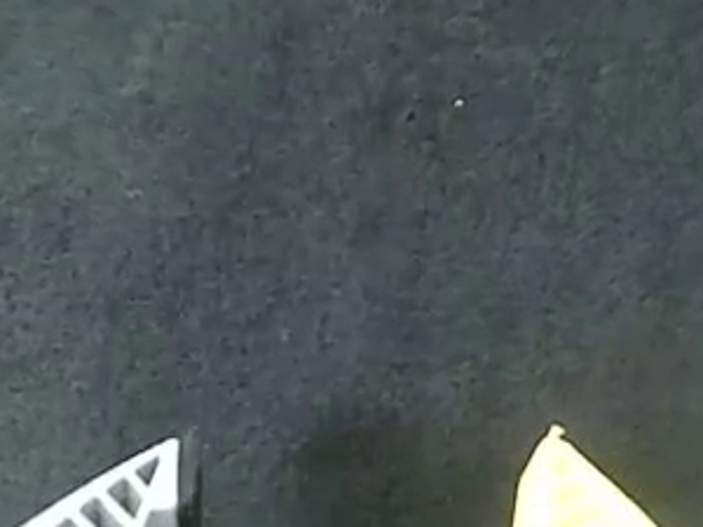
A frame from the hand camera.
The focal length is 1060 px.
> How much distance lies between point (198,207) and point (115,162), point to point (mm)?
approx 13 mm
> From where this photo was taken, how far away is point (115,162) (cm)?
About 14.5 cm from the camera.
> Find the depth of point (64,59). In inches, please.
Approximately 5.9 in.
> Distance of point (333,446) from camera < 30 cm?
Yes
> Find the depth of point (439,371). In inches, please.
It's 5.4 in away.
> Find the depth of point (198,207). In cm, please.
It's roughly 14.3 cm from the lens.
